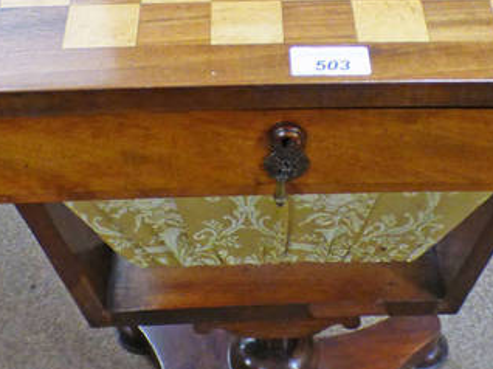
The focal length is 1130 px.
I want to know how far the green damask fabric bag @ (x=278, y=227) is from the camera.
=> 80 centimetres
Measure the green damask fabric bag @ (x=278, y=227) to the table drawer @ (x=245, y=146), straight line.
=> 15 centimetres
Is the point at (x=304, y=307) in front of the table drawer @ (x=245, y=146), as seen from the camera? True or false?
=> False
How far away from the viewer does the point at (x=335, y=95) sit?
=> 63 centimetres
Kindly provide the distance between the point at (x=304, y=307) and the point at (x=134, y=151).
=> 22 centimetres
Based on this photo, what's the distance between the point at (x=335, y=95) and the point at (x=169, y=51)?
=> 10 centimetres
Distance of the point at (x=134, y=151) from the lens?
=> 67 centimetres
